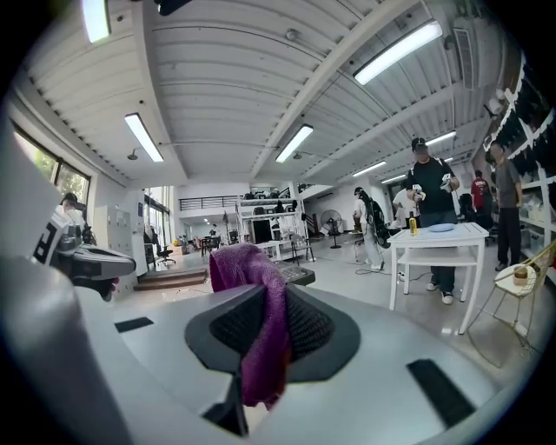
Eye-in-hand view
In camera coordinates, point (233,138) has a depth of 2.38 m.
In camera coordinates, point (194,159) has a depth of 2.76 m.
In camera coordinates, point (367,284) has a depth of 1.69 m.
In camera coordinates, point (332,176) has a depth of 4.89 m.
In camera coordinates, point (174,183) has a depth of 3.16 m.
